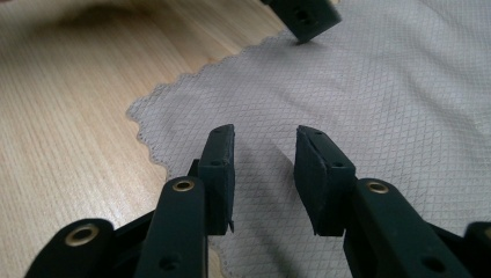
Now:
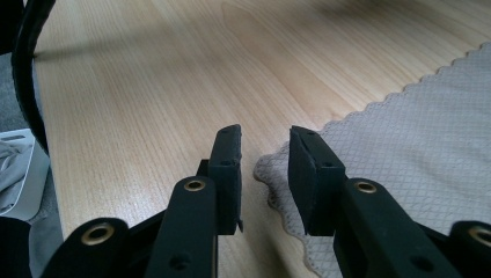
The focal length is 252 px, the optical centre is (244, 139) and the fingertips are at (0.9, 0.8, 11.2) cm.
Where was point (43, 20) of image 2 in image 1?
out of view
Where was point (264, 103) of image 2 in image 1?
[146, 54]
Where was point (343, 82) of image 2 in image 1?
[224, 31]
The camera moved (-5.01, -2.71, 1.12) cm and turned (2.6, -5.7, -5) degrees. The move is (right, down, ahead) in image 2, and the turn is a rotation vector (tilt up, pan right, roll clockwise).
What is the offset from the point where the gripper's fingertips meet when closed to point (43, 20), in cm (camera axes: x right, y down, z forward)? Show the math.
In image 1: out of view, so can't triangulate
Depth ≈ 15.1 cm
Right of the camera ≈ -12.2 cm
Down from the camera ≈ -7.2 cm
Offset = (right, down, depth) - fingertips = (-12.2, -7.2, 15.1) - (0.9, 0.8, 11.2) = (-13.1, -8.0, 3.9) cm
Between the fingers? no
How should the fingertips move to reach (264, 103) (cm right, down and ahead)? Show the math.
In image 1: (146, 54)
Lens distortion: small
Without the rotation = (146, 54) rotated by (-2.6, 5.7, 5) degrees = (182, 62)
Disparity in x = 182 - 264 = -82 px
Pixels from centre = 182 - 244 = -62 px
Depth = (focal length * move right - pixels from centre * move ahead) / disparity = (252 * (-5.01) - (-62) * 1.12) / (-82) = (-1262.52 - (-69.44)) / (-82) = -1193.08 / (-82) = 14.5 cm
Right of the camera = (x - centre x) * depth / focal length = (264 - 244) * 14.5 / 252 = 1.2 cm
Down from the camera = (y - centre y) * depth / focal length = (103 - 139) * 14.5 / 252 = -2.1 cm
Offset = (right, down, depth) - fingertips = (1.2, -2.1, 14.5) - (0.9, 0.8, 11.2) = (0.3, -2.9, 3.3) cm
Between the fingers? no
